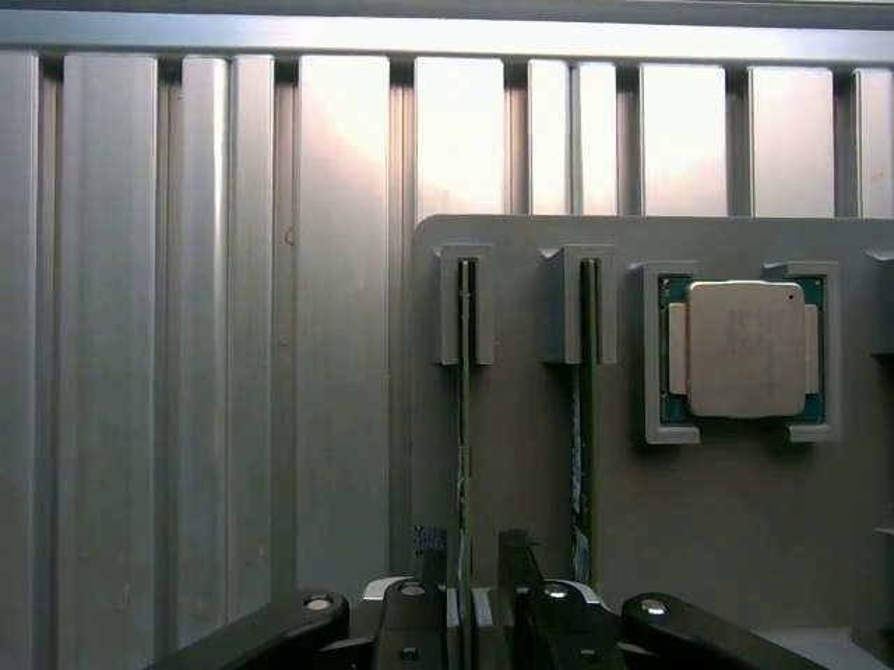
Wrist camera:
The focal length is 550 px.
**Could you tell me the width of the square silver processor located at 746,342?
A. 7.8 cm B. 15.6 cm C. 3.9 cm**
C

